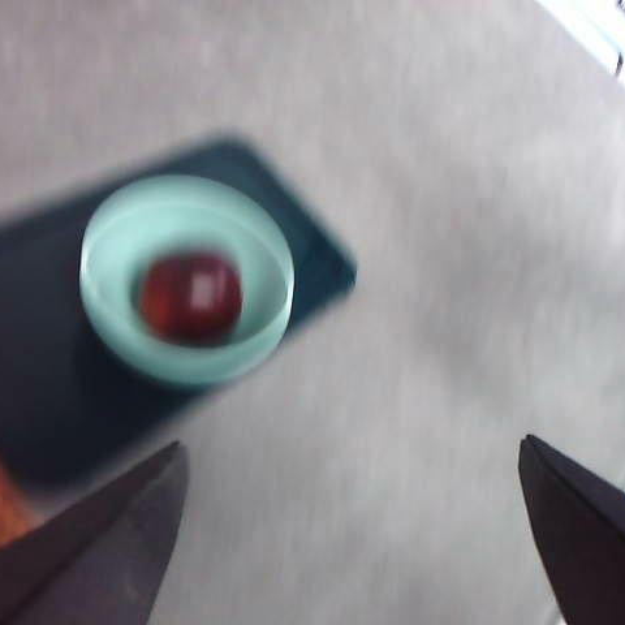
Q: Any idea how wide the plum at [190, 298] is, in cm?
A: About 6.1 cm.
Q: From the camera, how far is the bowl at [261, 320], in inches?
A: Around 14.9 in.
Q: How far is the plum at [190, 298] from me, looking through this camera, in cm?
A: Roughly 35.4 cm from the viewpoint.
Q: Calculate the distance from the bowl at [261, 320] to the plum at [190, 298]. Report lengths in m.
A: approx 0.047 m
